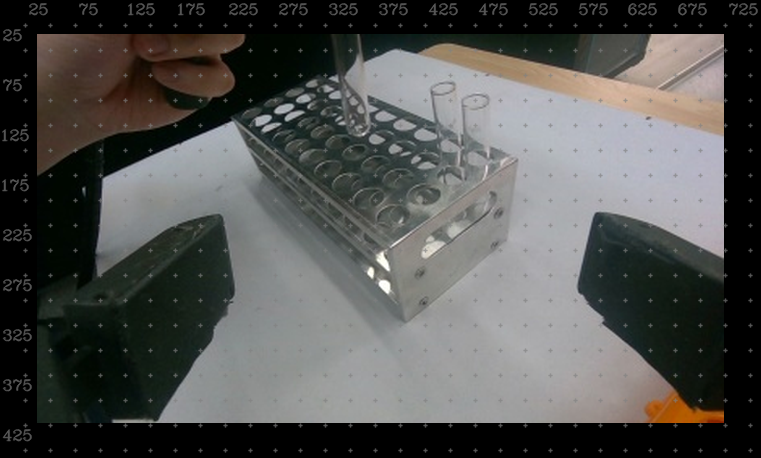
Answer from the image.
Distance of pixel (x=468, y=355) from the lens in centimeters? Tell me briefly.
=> Approximately 20.7 cm.
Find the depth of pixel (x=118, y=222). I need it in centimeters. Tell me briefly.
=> I'd say 36.3 cm.
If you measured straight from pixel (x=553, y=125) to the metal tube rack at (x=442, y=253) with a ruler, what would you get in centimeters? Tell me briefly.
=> My estimate is 23.3 cm.
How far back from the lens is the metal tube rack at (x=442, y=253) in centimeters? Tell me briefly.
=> Maybe 21.4 cm.
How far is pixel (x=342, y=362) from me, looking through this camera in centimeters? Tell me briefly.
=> The camera is 21.7 cm from pixel (x=342, y=362).
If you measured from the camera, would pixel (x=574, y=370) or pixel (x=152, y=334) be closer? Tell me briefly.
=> Pixel (x=152, y=334) is closer to the camera.
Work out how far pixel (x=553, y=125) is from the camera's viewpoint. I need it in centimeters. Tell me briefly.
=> About 35.8 cm from the camera.
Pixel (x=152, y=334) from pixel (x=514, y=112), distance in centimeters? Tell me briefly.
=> ~40.5 cm
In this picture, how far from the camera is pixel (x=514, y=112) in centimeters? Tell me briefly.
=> About 38.9 cm from the camera.
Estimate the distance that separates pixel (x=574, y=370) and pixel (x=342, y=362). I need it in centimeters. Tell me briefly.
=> Roughly 13.2 cm in a straight line.
